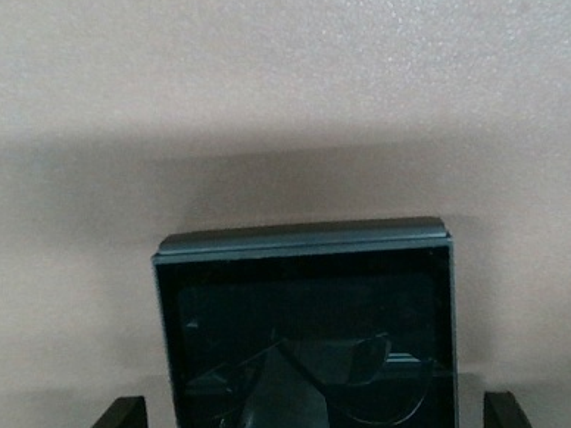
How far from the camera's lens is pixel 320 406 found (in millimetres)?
143

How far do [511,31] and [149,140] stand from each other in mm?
93

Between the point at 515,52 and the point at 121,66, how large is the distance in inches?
3.78

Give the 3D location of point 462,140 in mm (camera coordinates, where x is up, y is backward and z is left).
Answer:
(18, -137, -44)

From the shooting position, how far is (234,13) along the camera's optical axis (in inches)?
5.41

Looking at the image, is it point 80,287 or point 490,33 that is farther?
point 80,287

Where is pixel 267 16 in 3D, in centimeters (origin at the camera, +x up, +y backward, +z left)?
(4.7, -13.6, 0.4)

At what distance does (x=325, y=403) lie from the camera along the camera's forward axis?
14.3cm

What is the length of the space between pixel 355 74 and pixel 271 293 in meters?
0.057

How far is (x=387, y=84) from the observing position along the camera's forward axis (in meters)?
0.136

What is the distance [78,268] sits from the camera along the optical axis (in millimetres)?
156

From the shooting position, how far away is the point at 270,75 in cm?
13.9

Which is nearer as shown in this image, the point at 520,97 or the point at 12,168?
the point at 520,97

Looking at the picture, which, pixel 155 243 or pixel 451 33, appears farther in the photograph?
pixel 155 243

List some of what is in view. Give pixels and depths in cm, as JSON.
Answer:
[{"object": "phone", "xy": [308, 374], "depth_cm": 14.2}]

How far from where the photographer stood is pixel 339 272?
5.31 inches

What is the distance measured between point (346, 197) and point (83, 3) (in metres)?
0.079

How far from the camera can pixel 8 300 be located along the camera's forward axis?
16.1 centimetres
